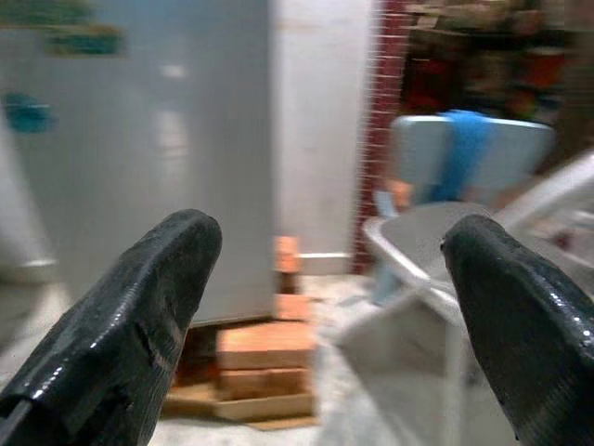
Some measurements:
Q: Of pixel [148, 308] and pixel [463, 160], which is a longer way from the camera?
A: Pixel [463, 160]
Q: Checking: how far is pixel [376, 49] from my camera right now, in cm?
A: Roughly 99.4 centimetres
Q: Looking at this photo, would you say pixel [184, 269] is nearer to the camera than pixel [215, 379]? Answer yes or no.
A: Yes
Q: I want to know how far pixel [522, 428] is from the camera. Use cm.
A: Roughly 7.1 centimetres
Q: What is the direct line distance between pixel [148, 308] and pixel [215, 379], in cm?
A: Roughly 98.1 centimetres
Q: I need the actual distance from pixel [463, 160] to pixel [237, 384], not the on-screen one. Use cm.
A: Roughly 76.9 centimetres
